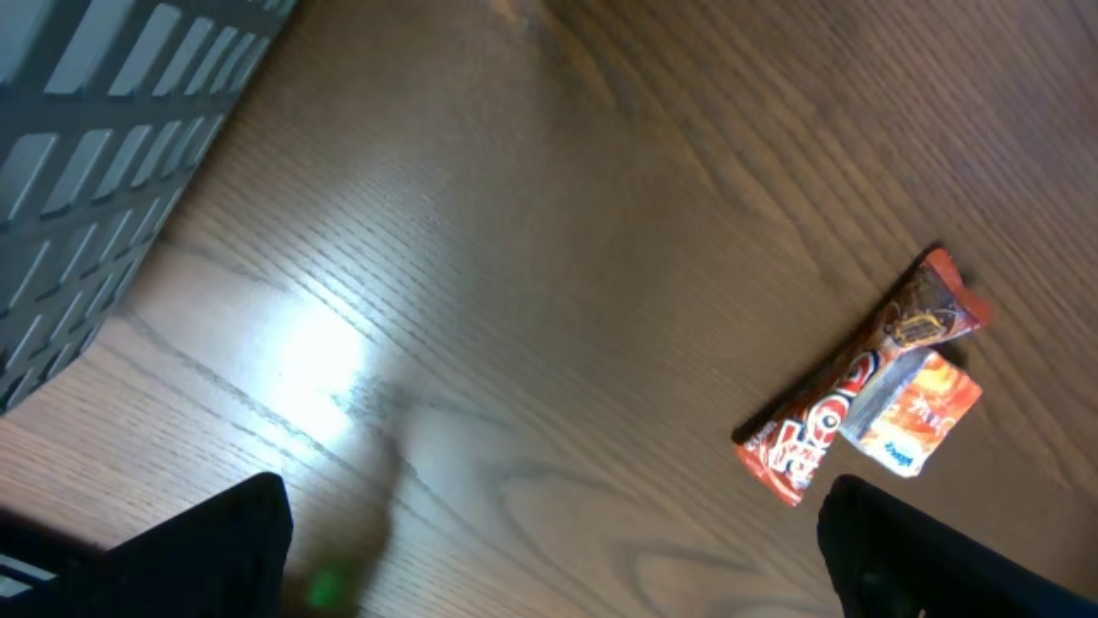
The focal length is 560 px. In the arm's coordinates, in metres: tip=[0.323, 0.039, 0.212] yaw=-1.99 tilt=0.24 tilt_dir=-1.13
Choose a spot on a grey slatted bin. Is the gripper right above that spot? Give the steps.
Grey slatted bin: pixel (124, 69)
Spot straight below the gripper: (488, 261)
Offset right in the image ≈ -0.103 m
Offset up in the image ≈ 0.078 m
Image right, in the arm's axes = (cos(yaw), sin(yaw)) = (cos(-1.99), sin(-1.99)) = (-0.407, -0.913)
Image up, in the arm's axes = (-sin(yaw), cos(yaw)) = (0.913, -0.407)
Move = offset right × image right + offset up × image up = -0.103 × (-0.407, -0.913) + 0.078 × (0.913, -0.407) = (0.113, 0.062) m
Target = tip + move = (0.323, 0.039) + (0.113, 0.062) = (0.436, 0.101) m
Length of the move = √(0.113² + 0.062²) = 0.129 m
Lined up (within 0.02 m)? 0.129 ≥ 0.02, so no
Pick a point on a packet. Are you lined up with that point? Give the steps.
Packet: pixel (932, 309)
Spot straight below the gripper: (488, 261)
Offset right in the image ≈ 0.256 m
Offset up in the image ≈ -0.026 m
Image right, in the arm's axes = (cos(yaw), sin(yaw)) = (cos(-1.99), sin(-1.99)) = (-0.407, -0.913)
Image up, in the arm's axes = (-sin(yaw), cos(yaw)) = (0.913, -0.407)
Move = offset right × image right + offset up × image up = 0.256 × (-0.407, -0.913) + (-0.026) × (0.913, -0.407) = (-0.128, -0.223) m
Target = tip + move = (0.323, 0.039) + (-0.128, -0.223) = (0.195, -0.184) m
Length of the move = √((-0.128)² + (-0.223)²) = 0.257 m
Lined up (within 0.02 m)? 0.257 ≥ 0.02, so no
